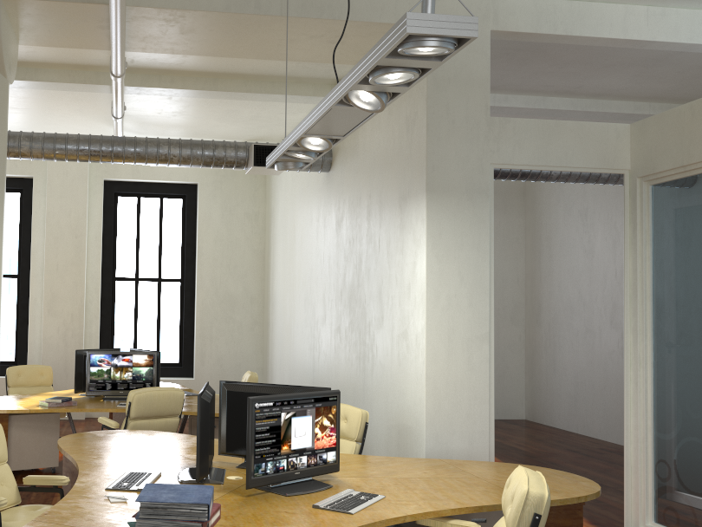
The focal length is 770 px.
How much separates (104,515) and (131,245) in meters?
16.8

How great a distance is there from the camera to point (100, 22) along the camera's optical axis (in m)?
6.11

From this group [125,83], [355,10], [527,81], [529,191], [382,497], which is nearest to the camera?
[382,497]

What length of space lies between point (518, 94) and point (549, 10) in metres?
2.87

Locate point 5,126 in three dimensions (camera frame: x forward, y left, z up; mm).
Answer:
(5933, 2806, 1134)

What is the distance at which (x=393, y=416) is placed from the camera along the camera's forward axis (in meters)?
6.98

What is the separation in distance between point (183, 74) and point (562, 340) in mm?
7795

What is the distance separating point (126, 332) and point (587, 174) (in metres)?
13.2

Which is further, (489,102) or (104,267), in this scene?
(104,267)

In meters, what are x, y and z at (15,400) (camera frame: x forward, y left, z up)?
(7.95, 3.67, -1.52)

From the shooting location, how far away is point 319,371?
9432 millimetres

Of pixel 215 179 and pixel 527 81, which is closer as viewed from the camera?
pixel 527 81

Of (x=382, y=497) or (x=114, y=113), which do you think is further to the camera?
(x=114, y=113)

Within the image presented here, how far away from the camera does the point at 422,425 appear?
6.36 m

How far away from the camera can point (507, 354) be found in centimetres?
1421

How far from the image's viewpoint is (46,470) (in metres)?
7.91

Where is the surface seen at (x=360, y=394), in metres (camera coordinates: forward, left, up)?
(7.90, -0.08, -1.33)

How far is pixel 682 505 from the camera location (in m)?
6.39

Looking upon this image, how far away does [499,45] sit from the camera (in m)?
7.98

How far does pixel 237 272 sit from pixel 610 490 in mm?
6647

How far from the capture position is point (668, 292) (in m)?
6.62

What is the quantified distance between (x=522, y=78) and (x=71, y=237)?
711cm

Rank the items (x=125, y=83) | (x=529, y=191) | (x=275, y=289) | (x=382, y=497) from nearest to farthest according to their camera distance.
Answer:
(x=382, y=497) → (x=125, y=83) → (x=275, y=289) → (x=529, y=191)
